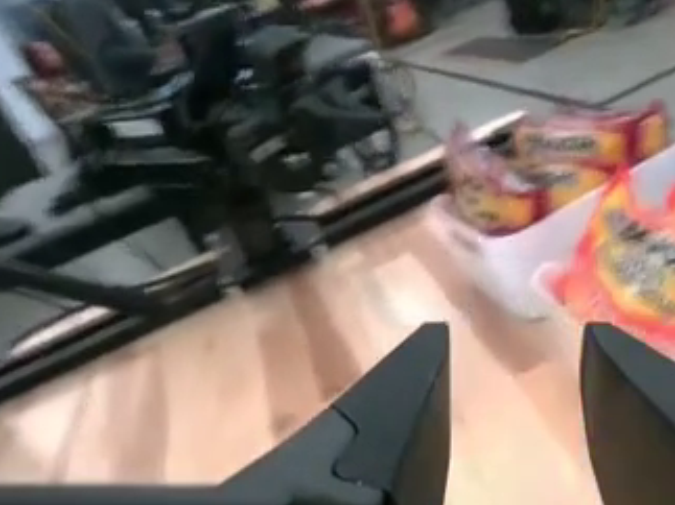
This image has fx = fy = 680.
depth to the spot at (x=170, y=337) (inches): 29.6
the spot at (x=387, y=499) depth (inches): 2.3
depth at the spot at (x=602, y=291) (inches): 13.9
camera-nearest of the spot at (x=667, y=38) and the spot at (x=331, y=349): spot at (x=331, y=349)
